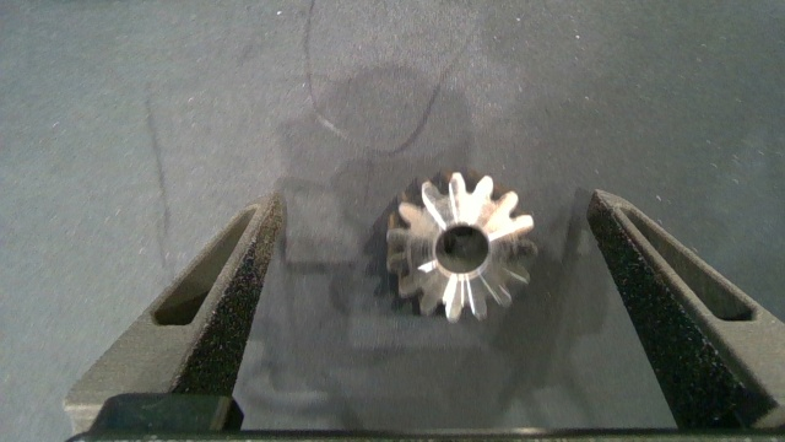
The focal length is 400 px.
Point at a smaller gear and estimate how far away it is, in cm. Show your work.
Pixel: (460, 246)
Edges: (459, 173), (459, 317)
Span in pixels = 317 - 173 = 144 px
True span ≈ 4.1 cm
Distance = focal length × true span / span in pixels = 400 × 4.1 / 144 = 11.4 cm
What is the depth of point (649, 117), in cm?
12.7
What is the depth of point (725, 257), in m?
0.14
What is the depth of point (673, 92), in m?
0.13
